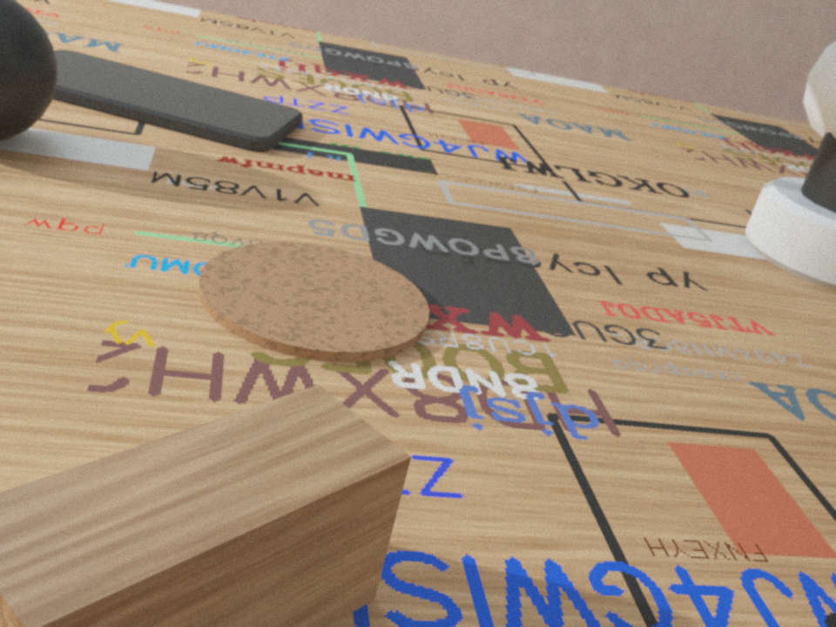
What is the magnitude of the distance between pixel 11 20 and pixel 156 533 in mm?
298

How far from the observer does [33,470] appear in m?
0.22

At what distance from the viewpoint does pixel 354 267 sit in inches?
14.05

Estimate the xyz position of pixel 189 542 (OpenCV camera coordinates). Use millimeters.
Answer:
(-40, 40, 153)

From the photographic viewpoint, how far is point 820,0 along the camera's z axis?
2.75 m

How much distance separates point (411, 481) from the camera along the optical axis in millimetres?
249

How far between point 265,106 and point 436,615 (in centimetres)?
37.6

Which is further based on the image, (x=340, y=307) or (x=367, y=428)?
(x=340, y=307)

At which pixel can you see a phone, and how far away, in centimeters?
[172, 103], 48.5 centimeters

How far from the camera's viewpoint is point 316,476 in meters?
0.18

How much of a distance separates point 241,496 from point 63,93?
0.37 m

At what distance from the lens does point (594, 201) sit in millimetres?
517

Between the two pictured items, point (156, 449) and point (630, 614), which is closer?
point (156, 449)

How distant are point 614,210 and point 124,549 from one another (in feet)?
1.34

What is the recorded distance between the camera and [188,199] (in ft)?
1.29

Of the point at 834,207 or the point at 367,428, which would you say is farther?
the point at 834,207

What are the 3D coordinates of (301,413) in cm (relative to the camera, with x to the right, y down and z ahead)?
(-2.6, 2.2, 19.4)

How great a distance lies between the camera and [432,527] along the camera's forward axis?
0.23m
